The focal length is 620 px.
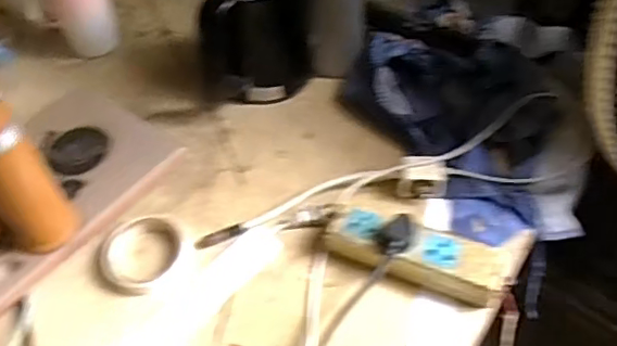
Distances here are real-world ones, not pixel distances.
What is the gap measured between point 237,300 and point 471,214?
0.269 metres

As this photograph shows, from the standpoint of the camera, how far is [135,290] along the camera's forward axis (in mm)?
640

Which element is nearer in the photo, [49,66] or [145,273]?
[145,273]

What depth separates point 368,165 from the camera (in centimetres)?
74.0

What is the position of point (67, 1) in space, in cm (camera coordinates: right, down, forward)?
(-32.3, -23.0, 81.7)

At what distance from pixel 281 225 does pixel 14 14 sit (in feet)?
1.853

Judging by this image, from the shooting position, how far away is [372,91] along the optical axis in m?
0.760

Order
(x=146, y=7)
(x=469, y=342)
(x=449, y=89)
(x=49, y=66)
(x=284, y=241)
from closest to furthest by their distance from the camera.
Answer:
(x=469, y=342) → (x=284, y=241) → (x=449, y=89) → (x=49, y=66) → (x=146, y=7)

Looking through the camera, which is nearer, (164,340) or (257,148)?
(164,340)

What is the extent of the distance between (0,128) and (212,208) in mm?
256

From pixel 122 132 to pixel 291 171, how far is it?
21.2 cm

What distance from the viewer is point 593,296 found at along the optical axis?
1.263 meters

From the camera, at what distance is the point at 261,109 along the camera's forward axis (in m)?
0.802

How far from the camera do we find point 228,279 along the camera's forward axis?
0.654 m

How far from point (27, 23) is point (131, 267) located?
1.574 feet

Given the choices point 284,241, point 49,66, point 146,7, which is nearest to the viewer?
point 284,241

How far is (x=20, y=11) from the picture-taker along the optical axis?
3.018 feet

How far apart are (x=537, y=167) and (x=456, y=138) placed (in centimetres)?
9.3

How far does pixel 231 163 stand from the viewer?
754 millimetres

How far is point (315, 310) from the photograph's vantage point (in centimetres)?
62.7

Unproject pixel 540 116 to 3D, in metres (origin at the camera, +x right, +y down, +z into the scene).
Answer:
(0.273, -0.067, 0.740)

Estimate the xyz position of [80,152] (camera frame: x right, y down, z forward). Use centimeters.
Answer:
(-26.8, -2.4, 72.5)

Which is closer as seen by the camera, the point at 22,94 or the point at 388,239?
the point at 388,239
